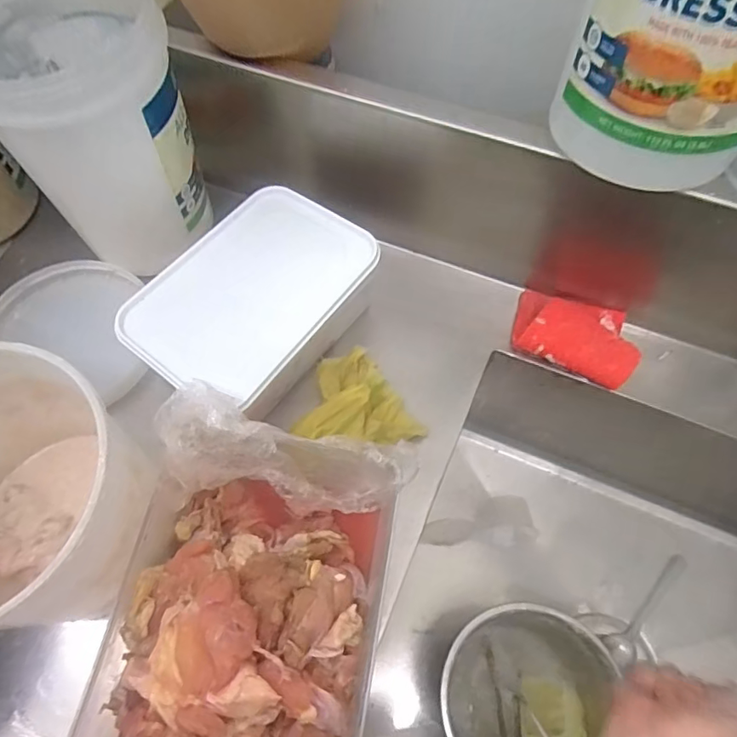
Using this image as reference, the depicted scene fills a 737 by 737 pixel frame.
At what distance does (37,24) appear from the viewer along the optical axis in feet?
1.425

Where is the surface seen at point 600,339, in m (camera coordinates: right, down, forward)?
(0.218, -0.025, 0.498)

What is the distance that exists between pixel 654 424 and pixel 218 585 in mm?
523

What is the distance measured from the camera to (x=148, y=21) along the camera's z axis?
386 millimetres

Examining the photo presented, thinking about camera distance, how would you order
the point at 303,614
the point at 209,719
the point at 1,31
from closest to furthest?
the point at 209,719 → the point at 303,614 → the point at 1,31

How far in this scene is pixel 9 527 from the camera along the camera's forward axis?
369mm

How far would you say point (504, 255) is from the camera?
0.554 metres

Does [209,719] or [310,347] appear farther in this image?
[310,347]

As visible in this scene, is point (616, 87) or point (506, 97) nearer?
point (616, 87)

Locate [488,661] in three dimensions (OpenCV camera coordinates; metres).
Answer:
(0.125, 0.311, 0.518)

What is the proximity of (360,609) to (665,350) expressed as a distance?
15.37 inches

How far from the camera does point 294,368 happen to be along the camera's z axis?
445 mm

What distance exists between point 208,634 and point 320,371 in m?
0.244

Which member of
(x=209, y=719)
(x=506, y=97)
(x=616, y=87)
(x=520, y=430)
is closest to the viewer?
(x=209, y=719)

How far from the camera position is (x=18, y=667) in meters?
0.360

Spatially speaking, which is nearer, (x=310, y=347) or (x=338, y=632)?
(x=338, y=632)

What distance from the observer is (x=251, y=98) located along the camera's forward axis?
1.715 ft

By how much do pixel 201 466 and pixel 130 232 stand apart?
27.1cm

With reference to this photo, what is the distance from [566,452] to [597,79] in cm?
41.6

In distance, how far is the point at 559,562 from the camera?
2.037 feet

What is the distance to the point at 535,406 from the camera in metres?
0.603

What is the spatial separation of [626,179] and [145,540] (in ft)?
1.470

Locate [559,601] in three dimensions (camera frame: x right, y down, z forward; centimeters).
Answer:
(22.2, 27.6, 58.8)
